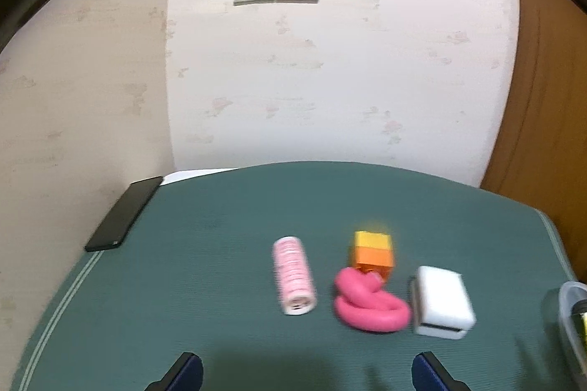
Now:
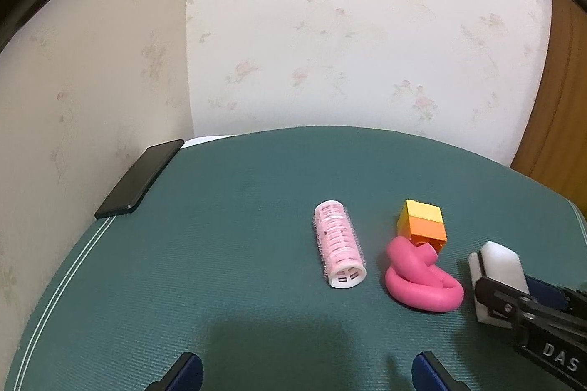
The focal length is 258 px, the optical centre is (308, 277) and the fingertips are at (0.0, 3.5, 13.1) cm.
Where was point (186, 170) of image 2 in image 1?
[165, 208]
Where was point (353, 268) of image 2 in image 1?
[304, 298]
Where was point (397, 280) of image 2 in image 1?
[345, 305]
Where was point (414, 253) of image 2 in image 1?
[360, 281]
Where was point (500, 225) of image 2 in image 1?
[459, 245]
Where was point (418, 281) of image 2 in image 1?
[364, 306]
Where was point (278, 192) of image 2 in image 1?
[245, 229]
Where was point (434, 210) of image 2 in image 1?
[383, 238]
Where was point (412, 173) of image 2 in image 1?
[369, 203]
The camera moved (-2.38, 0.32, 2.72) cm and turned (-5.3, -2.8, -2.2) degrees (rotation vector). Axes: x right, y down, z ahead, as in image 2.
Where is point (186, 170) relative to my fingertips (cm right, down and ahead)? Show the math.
Match in image 1: (165, 208)
Lens distortion: too large to triangulate
Depth ≈ 27.3 cm
Right of the camera ≈ -15.2 cm
Down from the camera ≈ -13.3 cm
Offset = (right, down, depth) − fingertips = (-15.2, -13.3, 27.3) − (0.0, 3.5, 13.1) = (-15.2, -16.8, 14.2) cm
Between the fingers? no
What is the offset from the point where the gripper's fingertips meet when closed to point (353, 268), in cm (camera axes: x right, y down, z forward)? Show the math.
Match in image 1: (304, 298)
Lens distortion: small
With the camera's turn undone = (304, 298) rotated by (5.3, 2.8, 2.2) degrees = (316, 274)
Shift in x = 316 − 353 = -37 px
Pixels from centre = 316 − 308 = 8 px
Depth = (focal length × move right − pixels from centre × move ahead) ÷ shift = (258 × (-2.38) − 8 × 2.72) ÷ (-37) = (-614.04 − 21.76) ÷ (-37) = -635.8 ÷ (-37) = 17.2 cm
Right of the camera = (x − centre x) × depth ÷ focal length = (353 − 308) × 17.2 ÷ 258 = 3.0 cm
Down from the camera = (y − centre y) × depth ÷ focal length = (268 − 277) × 17.2 ÷ 258 = -0.6 cm
Offset = (right, down, depth) − fingertips = (3.0, -0.6, 17.2) − (0.0, 3.5, 13.1) = (3.0, -4.1, 4.1) cm
Between the fingers? no
